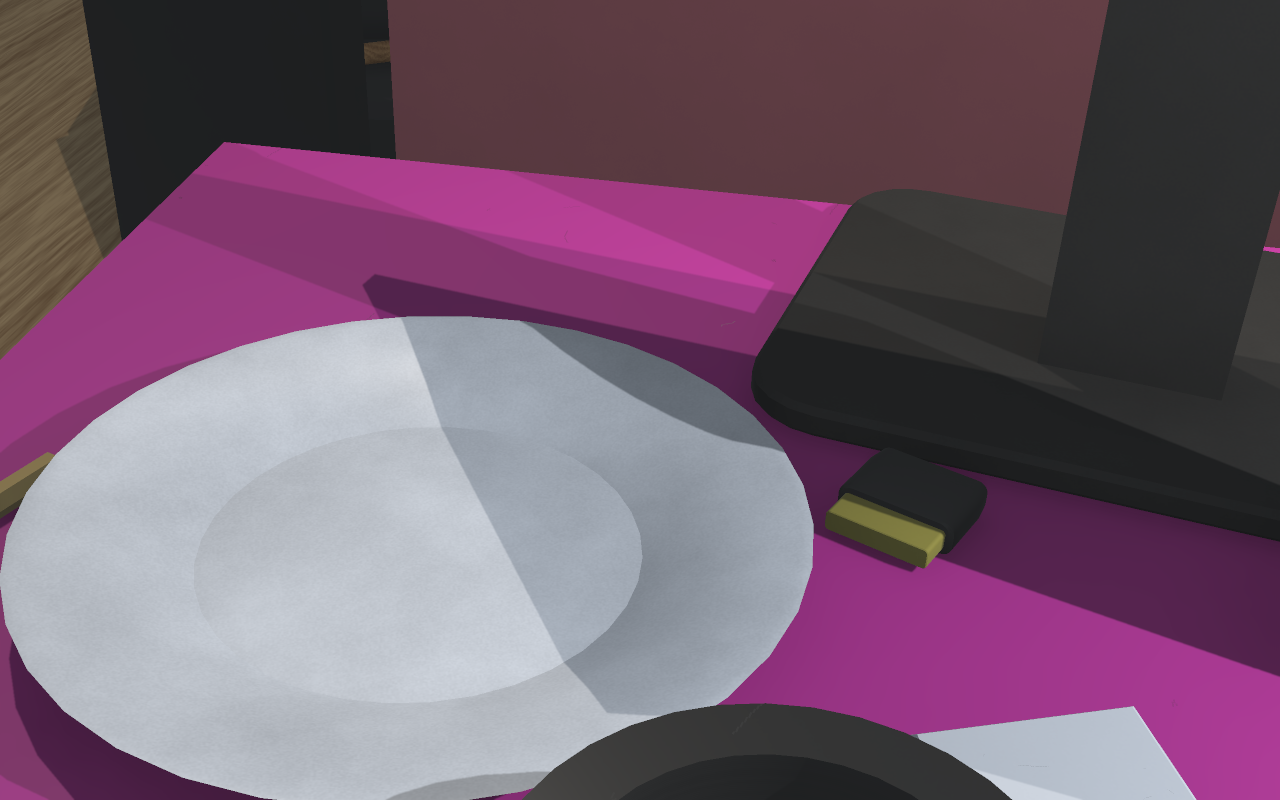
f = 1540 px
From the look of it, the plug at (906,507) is 412 millimetres from the camera.
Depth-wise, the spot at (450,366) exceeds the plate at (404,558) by 66 millimetres.
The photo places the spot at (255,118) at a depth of 1486 millimetres.
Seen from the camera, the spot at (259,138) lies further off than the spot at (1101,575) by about 1089 millimetres.
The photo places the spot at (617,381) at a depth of 455 millimetres.
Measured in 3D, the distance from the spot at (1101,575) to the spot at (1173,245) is 104 millimetres.
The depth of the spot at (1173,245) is 445 millimetres.
